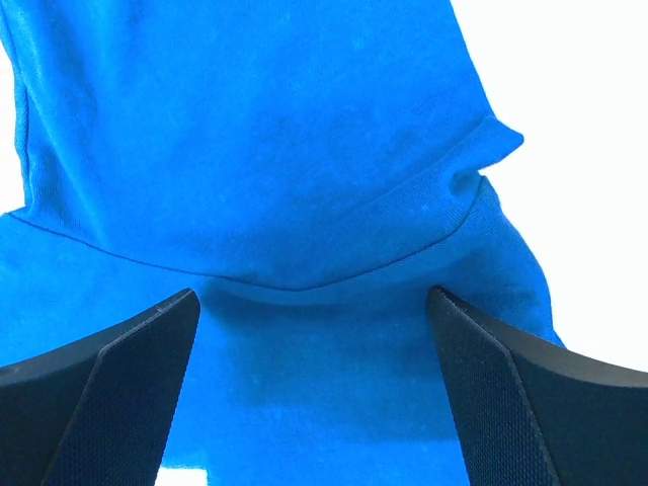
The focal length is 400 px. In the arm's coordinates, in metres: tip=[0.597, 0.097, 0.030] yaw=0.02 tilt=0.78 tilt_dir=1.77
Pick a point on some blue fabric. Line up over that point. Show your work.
Blue fabric: pixel (275, 157)
Where the gripper would land: (311, 296)
Gap right in the image: about -0.012 m
Gap up in the image: about 0.052 m
Image right, in the arm's axes = (cos(yaw), sin(yaw)) = (cos(0.02), sin(0.02)) = (1.000, 0.020)
Image up, in the arm's axes = (-sin(yaw), cos(yaw)) = (-0.020, 1.000)
Move = gap right * image right + gap up * image up = -0.012 * (1.000, 0.020) + 0.052 * (-0.020, 1.000) = (-0.013, 0.052) m
New position = tip + move = (0.597, 0.097) + (-0.013, 0.052) = (0.584, 0.149) m
Length of the move = sqrt((-0.013)^2 + 0.052^2) = 0.054 m
Lined up before the move (within 0.02 m)? 0.054 >= 0.02, so no
